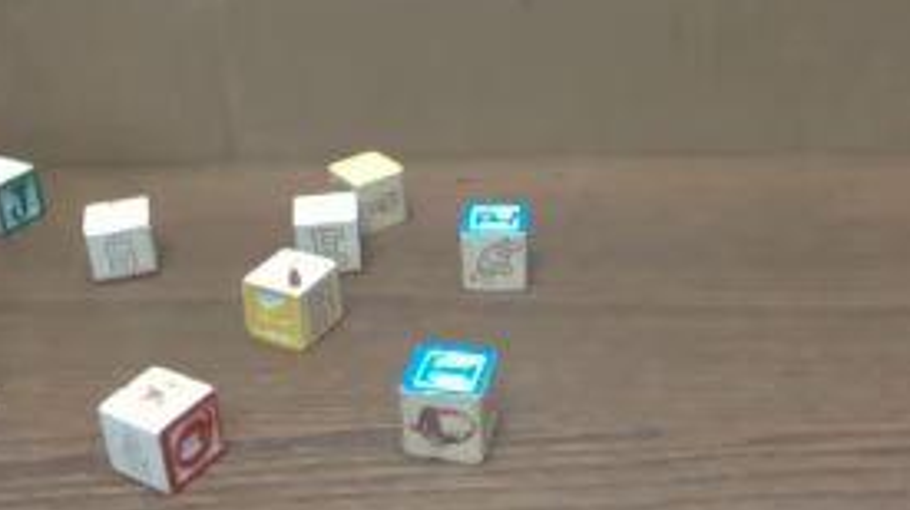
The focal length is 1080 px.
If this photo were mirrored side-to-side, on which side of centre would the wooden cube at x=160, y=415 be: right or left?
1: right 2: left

1

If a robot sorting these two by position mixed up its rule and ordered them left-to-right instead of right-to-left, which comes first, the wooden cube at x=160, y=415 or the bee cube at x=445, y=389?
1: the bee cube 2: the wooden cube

2

